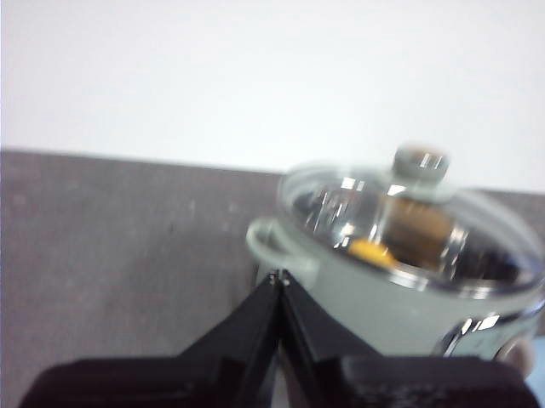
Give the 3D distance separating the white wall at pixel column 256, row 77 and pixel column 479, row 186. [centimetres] 62.2 cm.
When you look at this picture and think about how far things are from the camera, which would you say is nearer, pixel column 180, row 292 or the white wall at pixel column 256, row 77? Pixel column 180, row 292.
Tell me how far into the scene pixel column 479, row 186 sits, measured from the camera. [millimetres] 977 mm.
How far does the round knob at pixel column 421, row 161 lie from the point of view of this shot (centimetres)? 32.8 cm.
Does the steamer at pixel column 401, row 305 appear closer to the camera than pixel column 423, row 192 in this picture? Yes.
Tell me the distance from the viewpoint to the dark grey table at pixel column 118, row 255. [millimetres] 478 mm.
